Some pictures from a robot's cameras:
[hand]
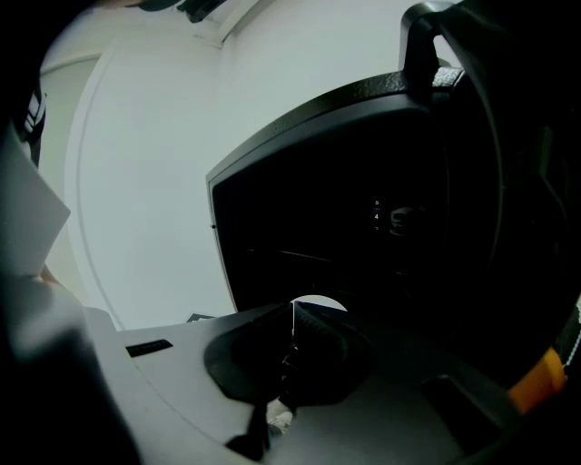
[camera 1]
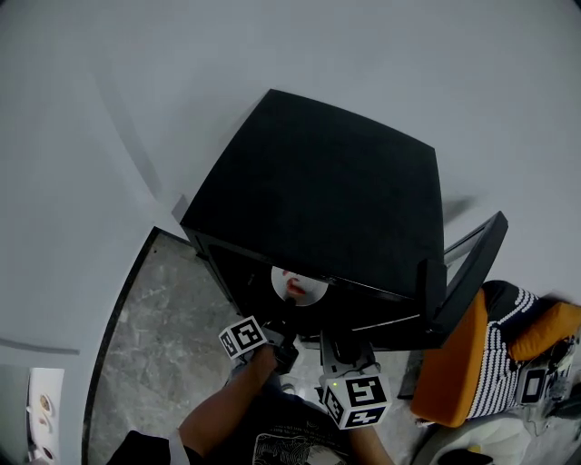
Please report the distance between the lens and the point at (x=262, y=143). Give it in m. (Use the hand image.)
0.135 m

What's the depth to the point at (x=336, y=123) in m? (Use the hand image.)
0.083 m

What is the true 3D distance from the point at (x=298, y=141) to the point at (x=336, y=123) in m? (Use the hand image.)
0.038 m

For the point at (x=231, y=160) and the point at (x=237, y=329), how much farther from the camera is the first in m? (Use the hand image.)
0.121 m

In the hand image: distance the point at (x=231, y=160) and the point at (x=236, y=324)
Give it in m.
0.205 m

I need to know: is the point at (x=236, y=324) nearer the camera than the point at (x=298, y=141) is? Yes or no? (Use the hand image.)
yes

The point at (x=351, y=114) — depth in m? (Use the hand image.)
0.075 m

